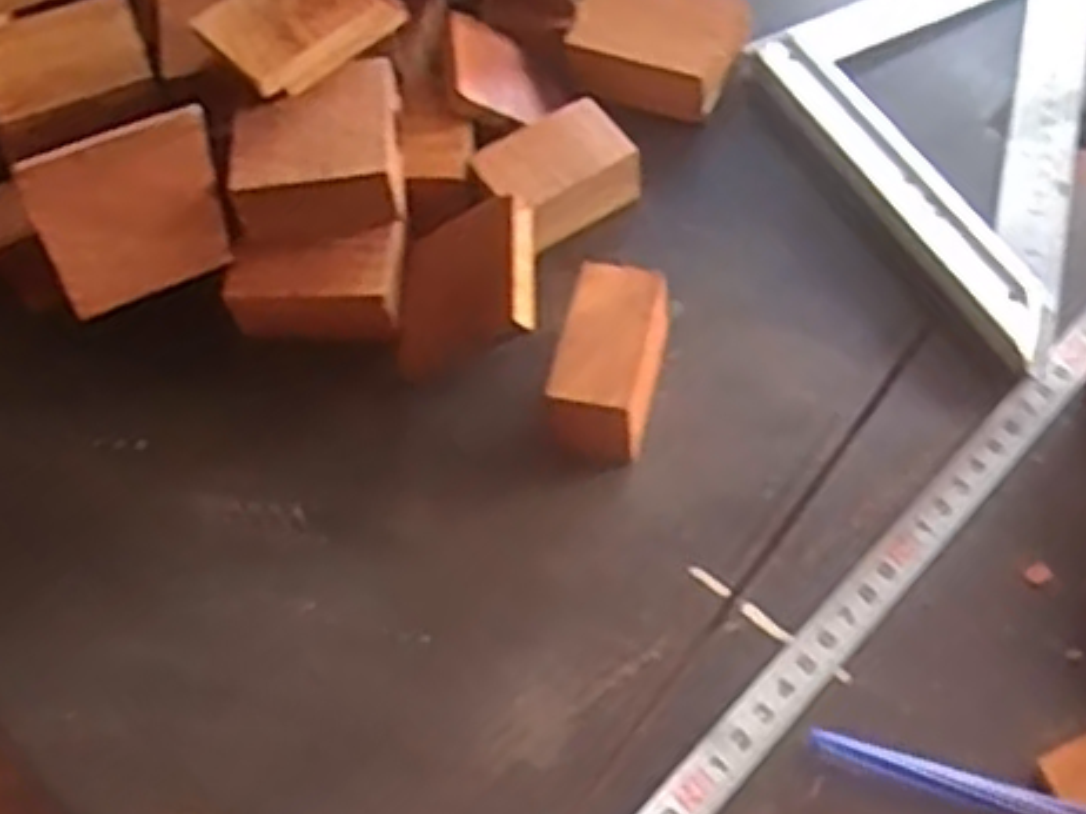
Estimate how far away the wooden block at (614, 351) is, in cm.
44.2
